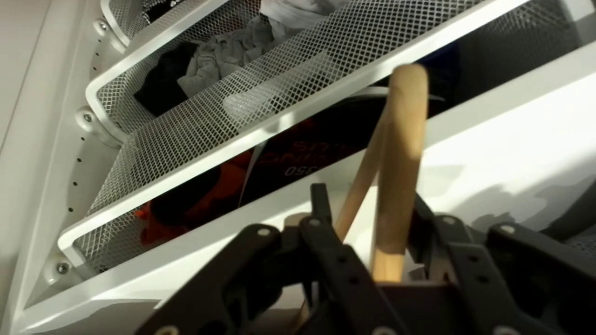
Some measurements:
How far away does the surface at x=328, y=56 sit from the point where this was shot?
27.4 cm
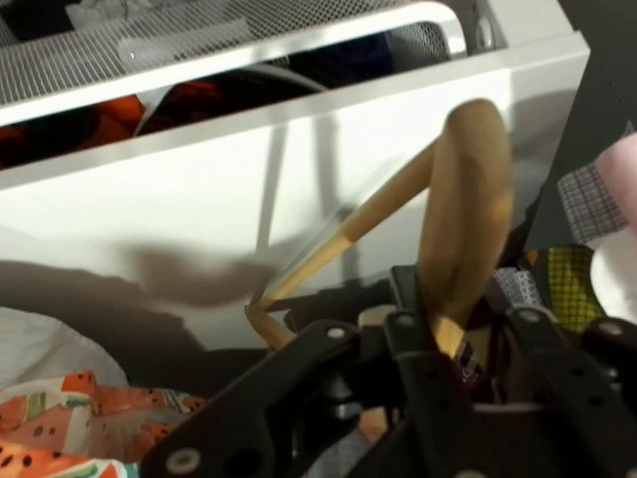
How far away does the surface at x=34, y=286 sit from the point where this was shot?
40.0 cm
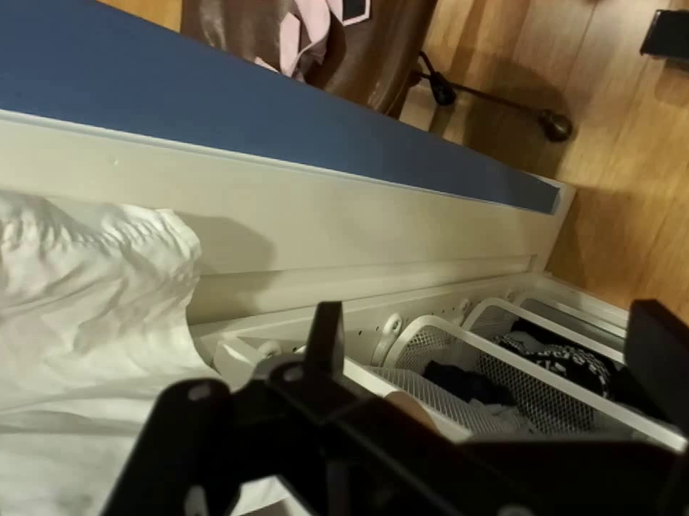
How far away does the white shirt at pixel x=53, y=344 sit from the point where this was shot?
27.3 cm
